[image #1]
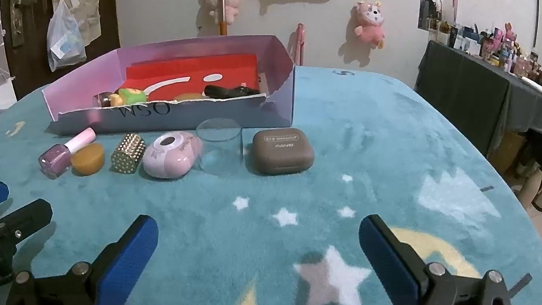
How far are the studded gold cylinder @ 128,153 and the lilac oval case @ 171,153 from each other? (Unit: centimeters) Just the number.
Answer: 4.3
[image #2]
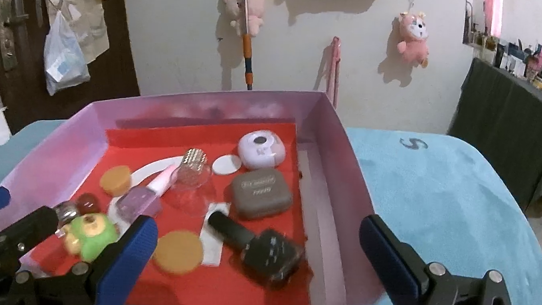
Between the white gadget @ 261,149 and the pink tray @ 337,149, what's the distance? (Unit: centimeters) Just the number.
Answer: 7.7
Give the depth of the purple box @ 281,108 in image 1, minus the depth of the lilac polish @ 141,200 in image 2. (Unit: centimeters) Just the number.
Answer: 5.1
